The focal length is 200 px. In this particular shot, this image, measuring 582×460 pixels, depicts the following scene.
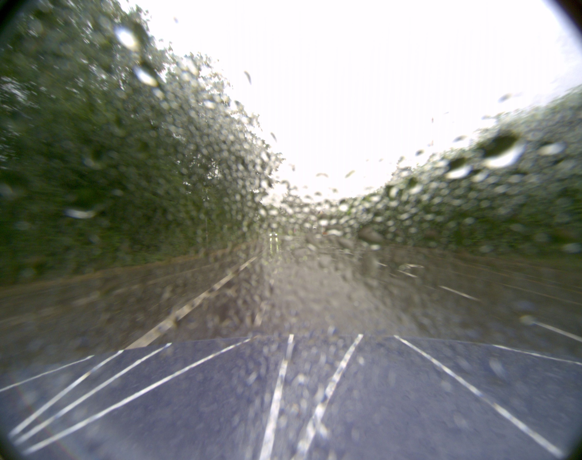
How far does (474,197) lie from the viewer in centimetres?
820

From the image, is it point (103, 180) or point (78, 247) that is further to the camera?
point (103, 180)

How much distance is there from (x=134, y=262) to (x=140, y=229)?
61.9 inches

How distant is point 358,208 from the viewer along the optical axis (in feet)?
72.2

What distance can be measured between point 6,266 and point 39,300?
1.26 meters

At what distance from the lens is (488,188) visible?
755 centimetres

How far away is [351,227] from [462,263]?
17.6m

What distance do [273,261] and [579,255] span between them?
34.0 ft

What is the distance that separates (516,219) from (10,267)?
48.3 ft

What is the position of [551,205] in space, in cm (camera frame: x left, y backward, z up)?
(-748, -589, 77)

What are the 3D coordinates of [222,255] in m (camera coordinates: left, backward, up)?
(4.41, -12.93, -1.46)

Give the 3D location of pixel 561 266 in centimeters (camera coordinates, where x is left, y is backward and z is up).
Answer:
(-745, -566, -95)

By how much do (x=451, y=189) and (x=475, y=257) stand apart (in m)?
3.05

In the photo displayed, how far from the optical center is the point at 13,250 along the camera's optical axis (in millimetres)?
4990

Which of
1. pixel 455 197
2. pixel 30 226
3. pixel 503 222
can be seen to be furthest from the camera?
pixel 455 197

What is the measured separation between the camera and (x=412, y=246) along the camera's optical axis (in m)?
13.3

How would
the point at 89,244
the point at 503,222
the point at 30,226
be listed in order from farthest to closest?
the point at 503,222, the point at 89,244, the point at 30,226

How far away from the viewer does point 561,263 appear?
573 centimetres

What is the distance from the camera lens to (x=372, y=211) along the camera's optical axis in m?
18.1

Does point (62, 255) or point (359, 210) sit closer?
point (62, 255)

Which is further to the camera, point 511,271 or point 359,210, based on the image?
point 359,210

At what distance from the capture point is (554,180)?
584 centimetres

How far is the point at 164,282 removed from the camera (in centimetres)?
655
